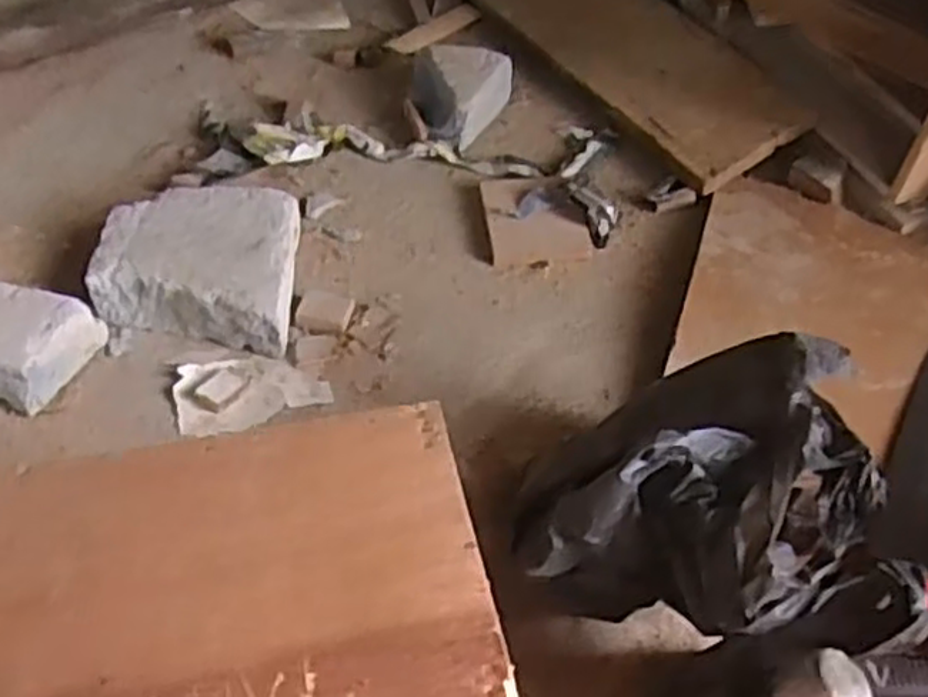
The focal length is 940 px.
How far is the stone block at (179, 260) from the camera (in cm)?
99.9
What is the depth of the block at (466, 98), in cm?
119.5
